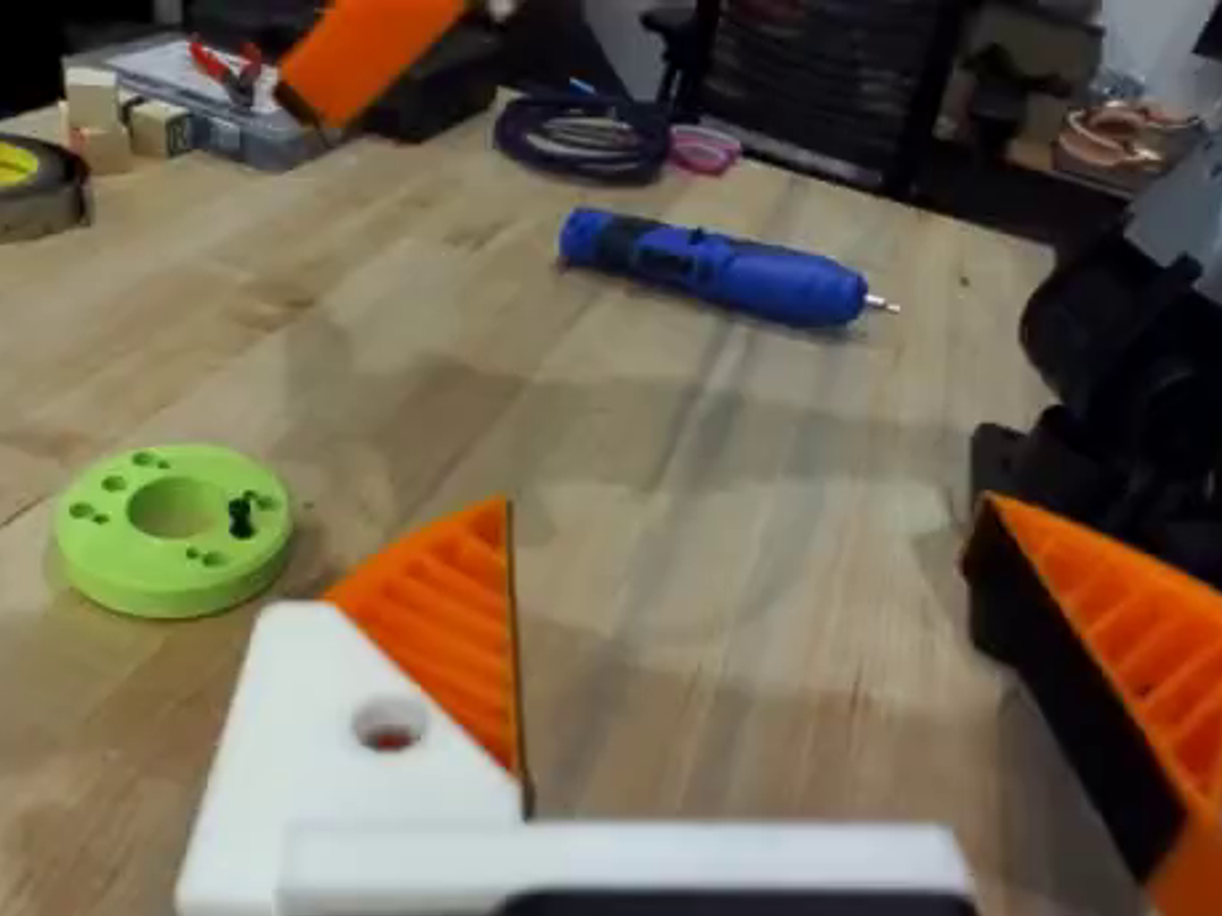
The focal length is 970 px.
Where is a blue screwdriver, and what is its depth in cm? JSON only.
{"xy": [784, 283], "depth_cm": 62.4}
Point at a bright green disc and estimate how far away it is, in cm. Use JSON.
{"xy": [174, 509], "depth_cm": 39.7}
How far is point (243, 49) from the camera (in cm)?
79.5
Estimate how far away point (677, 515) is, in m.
0.464
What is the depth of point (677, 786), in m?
0.339
